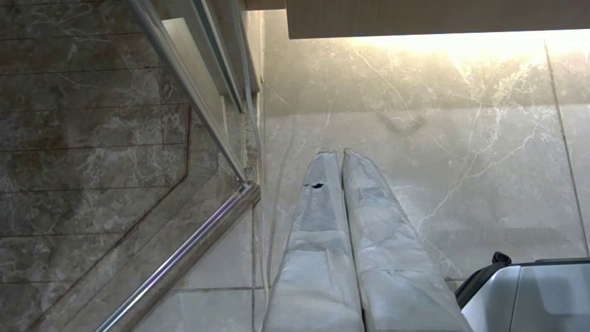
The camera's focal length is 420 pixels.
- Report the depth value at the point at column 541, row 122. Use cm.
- 78.4 cm
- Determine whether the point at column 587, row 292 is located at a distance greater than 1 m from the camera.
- no
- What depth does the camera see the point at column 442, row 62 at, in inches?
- 32.5 in
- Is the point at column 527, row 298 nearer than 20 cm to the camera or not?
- no
